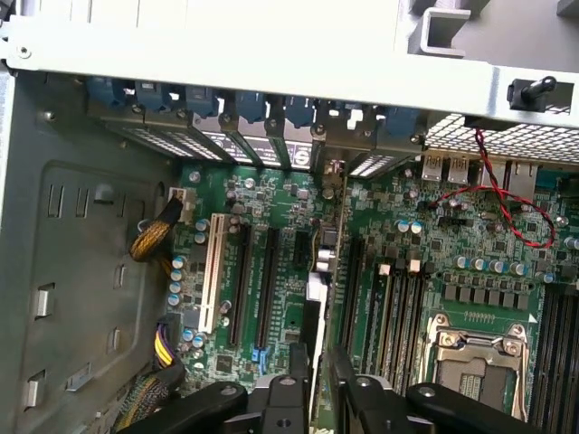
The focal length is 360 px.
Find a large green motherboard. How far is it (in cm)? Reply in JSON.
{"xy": [437, 293], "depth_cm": 26.0}
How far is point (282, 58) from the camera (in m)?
0.11
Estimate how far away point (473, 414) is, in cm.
8.4
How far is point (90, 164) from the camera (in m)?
0.17
